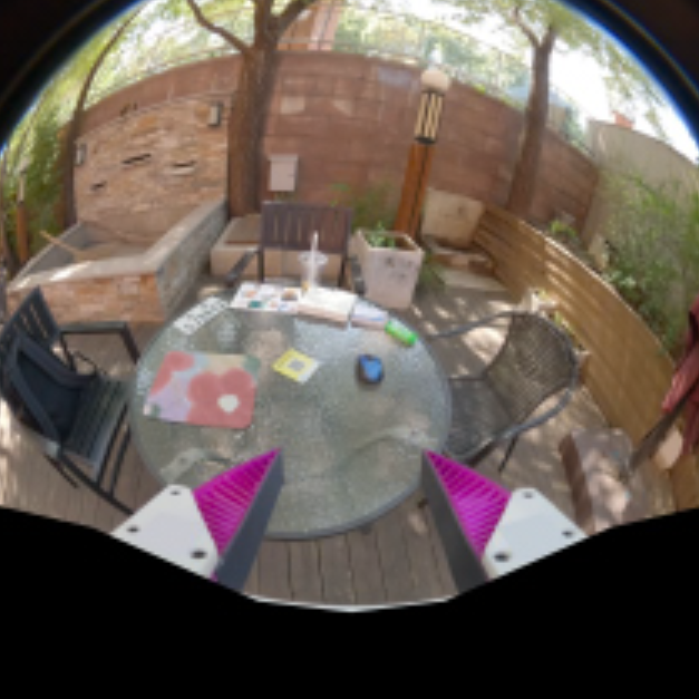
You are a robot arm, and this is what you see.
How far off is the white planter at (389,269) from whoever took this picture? The camera is 203 cm from the white planter at (389,269).
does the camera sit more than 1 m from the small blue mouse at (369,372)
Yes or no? No.
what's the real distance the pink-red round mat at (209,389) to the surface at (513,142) roughly 449 cm
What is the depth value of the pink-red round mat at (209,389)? It's about 59 cm away.
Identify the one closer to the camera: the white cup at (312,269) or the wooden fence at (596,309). The white cup is nearer.
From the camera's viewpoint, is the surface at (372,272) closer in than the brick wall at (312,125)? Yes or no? Yes.
